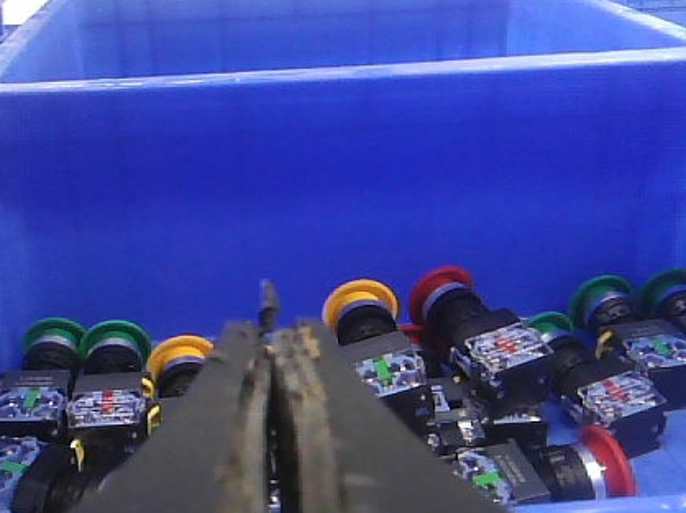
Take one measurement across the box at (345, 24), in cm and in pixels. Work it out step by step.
Actual span: about 41.9 cm
Edges: (7, 40), (630, 12)
Span in pixels = sqrt((630 - 7)^2 + (40 - 12)^2) = 624 px
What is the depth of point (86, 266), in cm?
44.5
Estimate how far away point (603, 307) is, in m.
0.451
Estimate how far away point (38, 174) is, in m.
0.423
